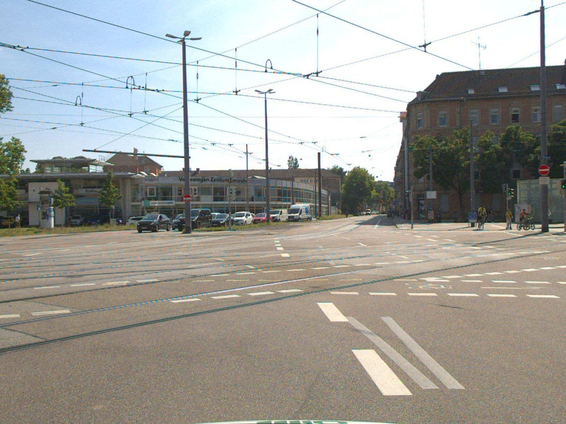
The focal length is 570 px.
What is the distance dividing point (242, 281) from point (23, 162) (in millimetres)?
59083

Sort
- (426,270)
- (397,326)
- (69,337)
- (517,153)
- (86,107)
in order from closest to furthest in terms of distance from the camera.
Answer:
(69,337) → (397,326) → (426,270) → (86,107) → (517,153)

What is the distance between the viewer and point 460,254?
18.3m

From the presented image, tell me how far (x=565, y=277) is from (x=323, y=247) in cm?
1155

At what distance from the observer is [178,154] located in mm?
41010

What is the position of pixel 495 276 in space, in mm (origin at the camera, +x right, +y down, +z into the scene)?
(4679, 1353, 12692)

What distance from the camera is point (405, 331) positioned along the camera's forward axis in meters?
7.12

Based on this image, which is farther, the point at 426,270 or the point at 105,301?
the point at 426,270

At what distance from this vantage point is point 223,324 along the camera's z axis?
7370 mm

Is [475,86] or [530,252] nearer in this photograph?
[530,252]

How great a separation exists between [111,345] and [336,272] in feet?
25.7

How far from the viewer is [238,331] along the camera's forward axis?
23.0ft

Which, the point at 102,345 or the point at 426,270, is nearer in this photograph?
the point at 102,345

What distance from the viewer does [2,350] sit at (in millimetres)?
6103

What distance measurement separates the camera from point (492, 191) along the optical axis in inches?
2753

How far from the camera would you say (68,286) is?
38.4ft

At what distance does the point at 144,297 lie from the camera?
9.83m

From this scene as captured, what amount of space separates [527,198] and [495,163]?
46.7ft

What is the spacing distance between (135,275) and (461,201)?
68758mm

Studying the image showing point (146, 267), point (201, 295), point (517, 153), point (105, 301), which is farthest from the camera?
point (517, 153)

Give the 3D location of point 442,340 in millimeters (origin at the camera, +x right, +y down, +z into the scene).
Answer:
(1851, 1421, 6669)

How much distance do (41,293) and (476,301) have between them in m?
7.73

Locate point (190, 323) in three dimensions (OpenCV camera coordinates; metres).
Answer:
(-1.21, 1.39, 7.48)
